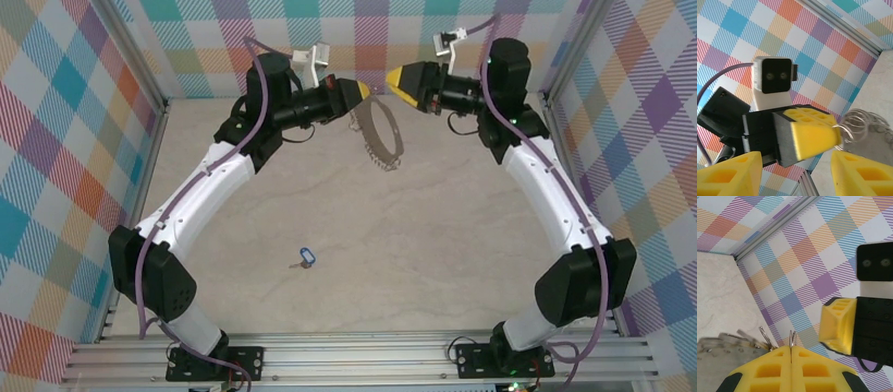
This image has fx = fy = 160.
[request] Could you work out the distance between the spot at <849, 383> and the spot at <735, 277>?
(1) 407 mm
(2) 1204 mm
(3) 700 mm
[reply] 3
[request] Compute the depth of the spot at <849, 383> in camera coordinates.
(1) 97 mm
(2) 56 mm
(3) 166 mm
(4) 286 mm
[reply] 2
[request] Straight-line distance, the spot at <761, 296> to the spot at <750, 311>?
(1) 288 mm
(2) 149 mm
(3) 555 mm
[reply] 2
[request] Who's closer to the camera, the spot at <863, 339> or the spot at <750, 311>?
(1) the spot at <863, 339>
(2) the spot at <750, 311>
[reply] 1
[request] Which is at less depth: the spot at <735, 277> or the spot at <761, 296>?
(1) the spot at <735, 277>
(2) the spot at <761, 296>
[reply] 1
